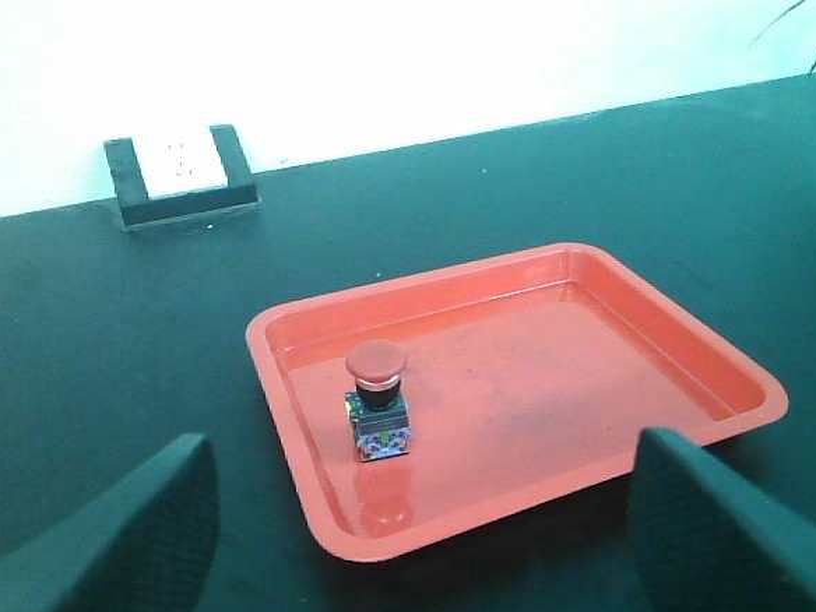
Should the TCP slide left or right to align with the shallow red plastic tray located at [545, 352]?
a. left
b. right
b.

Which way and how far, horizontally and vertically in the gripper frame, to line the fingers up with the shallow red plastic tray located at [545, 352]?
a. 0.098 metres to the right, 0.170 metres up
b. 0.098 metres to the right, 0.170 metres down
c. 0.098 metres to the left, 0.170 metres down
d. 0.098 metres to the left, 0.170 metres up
b.

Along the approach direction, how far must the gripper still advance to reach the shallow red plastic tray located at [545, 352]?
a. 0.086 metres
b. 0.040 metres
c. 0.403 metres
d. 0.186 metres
c.

